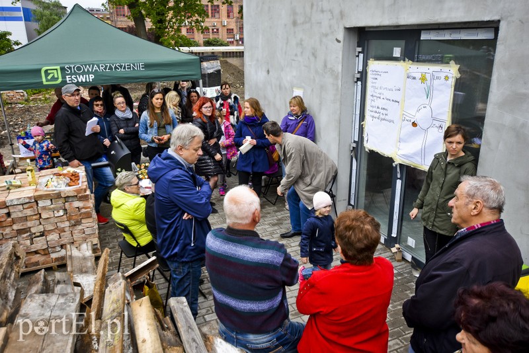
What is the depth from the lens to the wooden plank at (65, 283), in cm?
369.7
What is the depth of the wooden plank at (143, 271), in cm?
435.2
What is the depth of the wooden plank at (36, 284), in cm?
340.2
